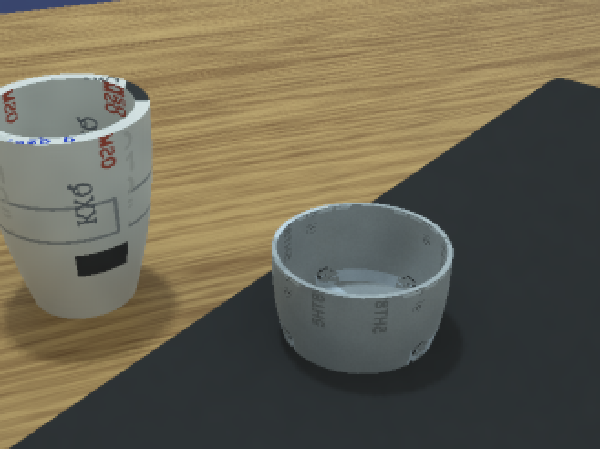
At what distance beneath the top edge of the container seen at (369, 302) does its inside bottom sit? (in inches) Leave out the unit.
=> 1.2
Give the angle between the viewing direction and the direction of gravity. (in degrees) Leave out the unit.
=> 60
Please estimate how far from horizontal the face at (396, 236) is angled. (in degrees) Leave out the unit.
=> 87
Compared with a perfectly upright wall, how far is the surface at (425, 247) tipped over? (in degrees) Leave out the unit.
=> 2
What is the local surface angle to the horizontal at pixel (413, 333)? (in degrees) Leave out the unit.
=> 83
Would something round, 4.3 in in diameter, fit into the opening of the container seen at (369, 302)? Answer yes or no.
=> no
